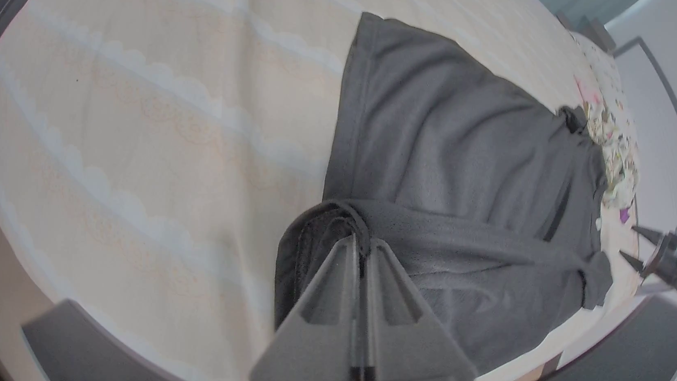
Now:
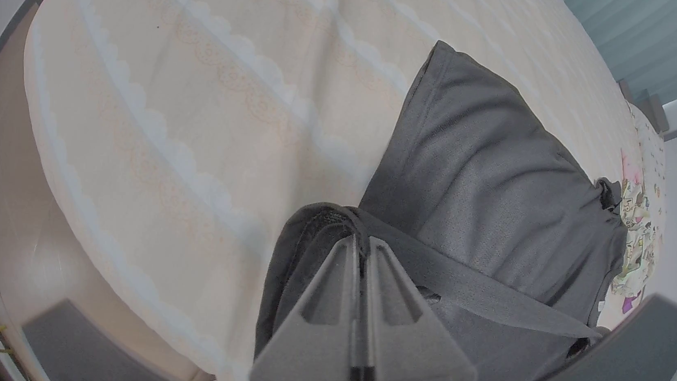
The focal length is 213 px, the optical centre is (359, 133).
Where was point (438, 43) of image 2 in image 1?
[363, 14]
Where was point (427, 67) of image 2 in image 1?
[357, 42]
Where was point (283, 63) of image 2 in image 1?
[205, 77]
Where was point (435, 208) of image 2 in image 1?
[402, 180]
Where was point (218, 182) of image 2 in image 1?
[172, 221]
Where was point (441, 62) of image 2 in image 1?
[369, 32]
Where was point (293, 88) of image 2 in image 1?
[221, 101]
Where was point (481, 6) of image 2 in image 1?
out of view
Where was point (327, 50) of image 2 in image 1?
[247, 52]
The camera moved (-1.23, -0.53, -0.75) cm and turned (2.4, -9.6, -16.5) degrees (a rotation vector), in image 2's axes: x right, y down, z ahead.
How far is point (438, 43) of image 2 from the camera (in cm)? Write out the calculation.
Match in image 1: (363, 14)
Lens distortion: too large to triangulate
Depth ~ 18.2 cm
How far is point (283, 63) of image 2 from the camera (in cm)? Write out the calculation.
Match in image 1: (205, 77)
Lens distortion: too large to triangulate
Depth ~ 13.7 cm
